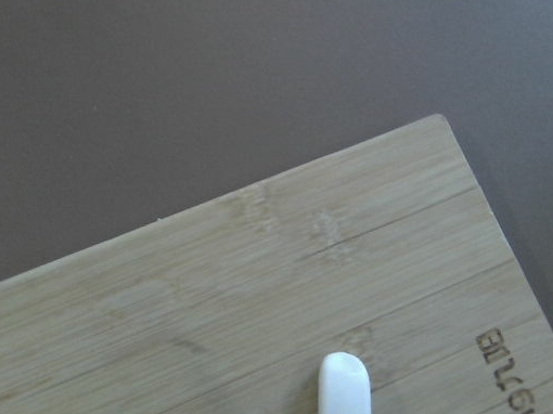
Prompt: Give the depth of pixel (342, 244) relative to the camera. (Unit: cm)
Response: 18.9

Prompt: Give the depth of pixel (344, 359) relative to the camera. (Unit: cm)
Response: 17.4

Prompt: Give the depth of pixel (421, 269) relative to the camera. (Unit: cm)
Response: 18.9

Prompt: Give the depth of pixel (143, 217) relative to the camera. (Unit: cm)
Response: 20.1

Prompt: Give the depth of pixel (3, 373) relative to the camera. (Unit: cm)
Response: 17.0

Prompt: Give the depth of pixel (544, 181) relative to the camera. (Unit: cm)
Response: 21.7

